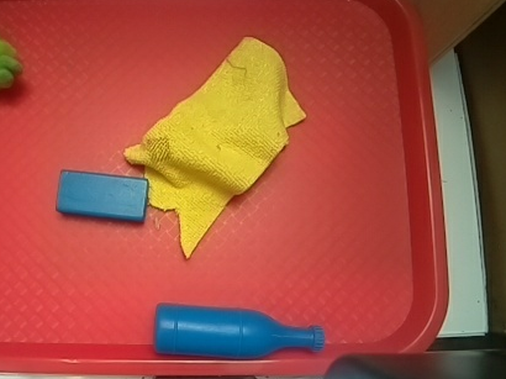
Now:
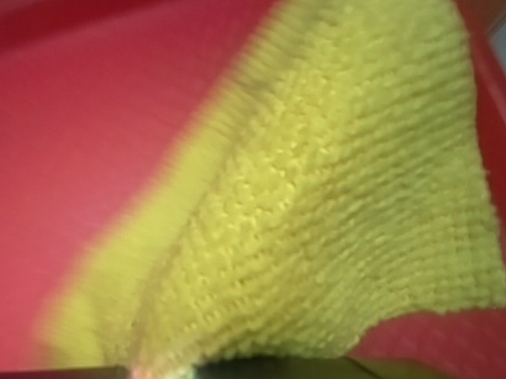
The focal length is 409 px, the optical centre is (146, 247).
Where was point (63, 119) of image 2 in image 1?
[198, 38]
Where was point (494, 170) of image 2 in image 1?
[407, 129]
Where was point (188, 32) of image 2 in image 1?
[275, 12]
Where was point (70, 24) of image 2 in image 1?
out of view
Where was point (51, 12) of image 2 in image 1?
out of view
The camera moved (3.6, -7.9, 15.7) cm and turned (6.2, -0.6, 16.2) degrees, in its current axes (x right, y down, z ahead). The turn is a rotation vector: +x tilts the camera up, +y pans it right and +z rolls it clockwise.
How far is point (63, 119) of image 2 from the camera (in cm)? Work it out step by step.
Same point in image 1: (198, 38)
Lens distortion: small
Without the rotation = (198, 38) rotated by (-6.2, 0.6, -16.2) degrees = (148, 84)
Parallax in x = 148 − 63 = 85 px
Pixels from centre = 148 − 146 = 2 px
Depth = (focal length × move right − pixels from centre × move ahead) / parallax = (409 × 3.6 − 2 × 15.7) / 85 = (1472.4 − 31.4) / 85 = 1441 / 85 = 17.0 cm
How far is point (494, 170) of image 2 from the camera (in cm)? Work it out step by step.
Same point in image 1: (407, 129)
Lens distortion: too large to triangulate
Depth by eye ≈ 14.7 cm
